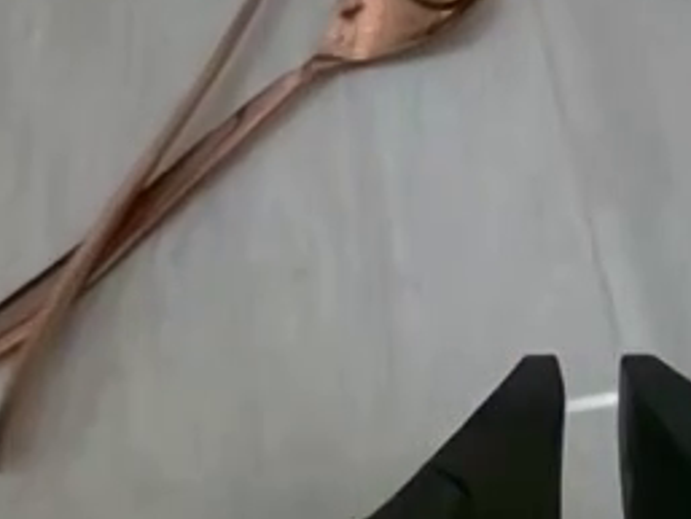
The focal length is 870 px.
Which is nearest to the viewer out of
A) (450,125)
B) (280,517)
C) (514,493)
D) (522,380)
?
(514,493)

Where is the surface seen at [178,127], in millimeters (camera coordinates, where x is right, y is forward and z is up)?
(-38, 213, 31)

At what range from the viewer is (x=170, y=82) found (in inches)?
8.55

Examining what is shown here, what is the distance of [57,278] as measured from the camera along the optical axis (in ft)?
0.665

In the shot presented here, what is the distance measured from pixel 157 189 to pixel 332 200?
0.039 m

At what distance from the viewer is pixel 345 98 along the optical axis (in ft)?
0.695

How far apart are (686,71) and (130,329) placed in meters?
0.145

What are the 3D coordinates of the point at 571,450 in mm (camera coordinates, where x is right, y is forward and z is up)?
(48, 181, -41)

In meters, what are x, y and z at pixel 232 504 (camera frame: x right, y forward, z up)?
(-0.022, 0.186, -0.050)

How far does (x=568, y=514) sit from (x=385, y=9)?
0.123 m

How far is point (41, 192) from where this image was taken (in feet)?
0.692

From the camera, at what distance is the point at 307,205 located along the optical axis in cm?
20.4

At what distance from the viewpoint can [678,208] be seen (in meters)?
0.195

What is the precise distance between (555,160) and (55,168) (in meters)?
0.115

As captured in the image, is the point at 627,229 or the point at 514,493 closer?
the point at 514,493

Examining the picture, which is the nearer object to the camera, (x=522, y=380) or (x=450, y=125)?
(x=522, y=380)

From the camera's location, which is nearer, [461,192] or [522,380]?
[522,380]

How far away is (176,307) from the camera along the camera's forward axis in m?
0.200

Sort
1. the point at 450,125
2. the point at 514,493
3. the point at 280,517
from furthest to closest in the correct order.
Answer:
1. the point at 450,125
2. the point at 280,517
3. the point at 514,493

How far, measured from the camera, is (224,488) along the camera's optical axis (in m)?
0.187

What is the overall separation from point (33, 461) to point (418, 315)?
0.084 metres

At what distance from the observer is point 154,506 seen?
187 mm

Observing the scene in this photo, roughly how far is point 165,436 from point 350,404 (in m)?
0.039
